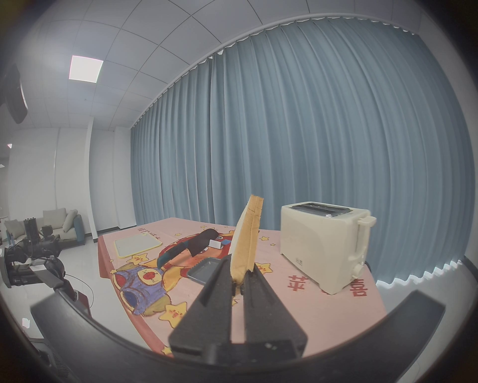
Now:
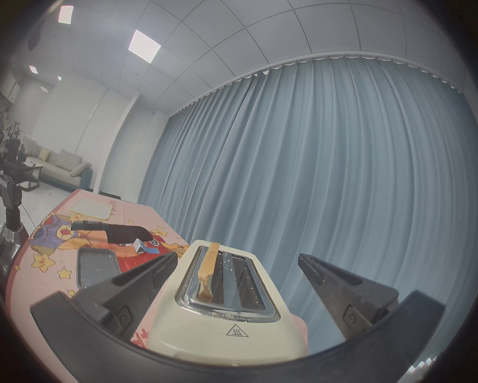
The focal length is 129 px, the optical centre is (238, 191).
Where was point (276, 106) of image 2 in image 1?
[246, 83]
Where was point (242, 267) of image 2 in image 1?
[318, 205]
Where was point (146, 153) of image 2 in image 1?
[124, 173]
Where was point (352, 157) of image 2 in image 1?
[328, 113]
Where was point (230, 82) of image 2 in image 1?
[186, 72]
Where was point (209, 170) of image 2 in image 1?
[204, 162]
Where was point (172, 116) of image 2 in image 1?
[134, 126]
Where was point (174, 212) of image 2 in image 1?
[184, 213]
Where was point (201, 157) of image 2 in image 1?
[189, 153]
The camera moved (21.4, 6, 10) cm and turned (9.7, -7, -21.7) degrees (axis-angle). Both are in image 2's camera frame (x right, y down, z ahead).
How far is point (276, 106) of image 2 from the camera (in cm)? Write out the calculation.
Same point in image 1: (246, 83)
Lens distortion: too large to triangulate
Depth ≈ 110.9 cm
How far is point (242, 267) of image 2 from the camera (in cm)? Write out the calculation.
Same point in image 1: (318, 205)
Lens distortion: too large to triangulate
Depth ≈ 18.3 cm
